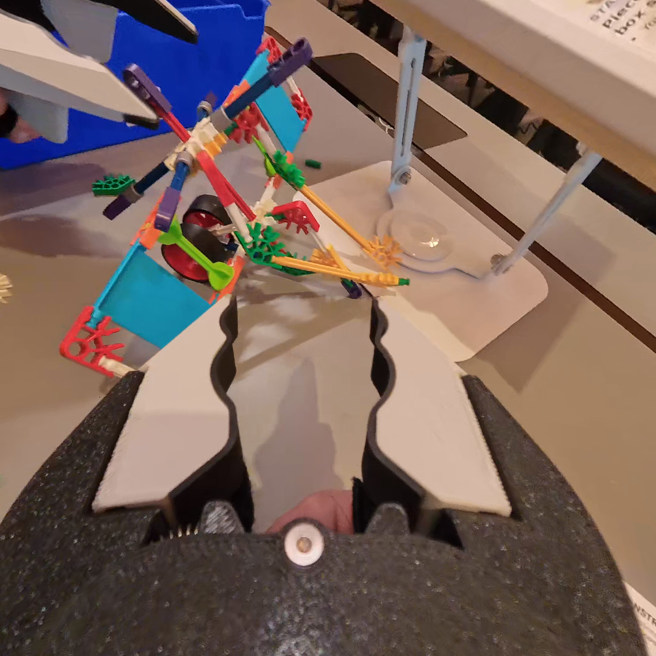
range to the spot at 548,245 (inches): 15
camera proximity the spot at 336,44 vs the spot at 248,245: spot at 248,245
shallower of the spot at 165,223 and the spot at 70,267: spot at 165,223
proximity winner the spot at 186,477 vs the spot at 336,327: spot at 186,477
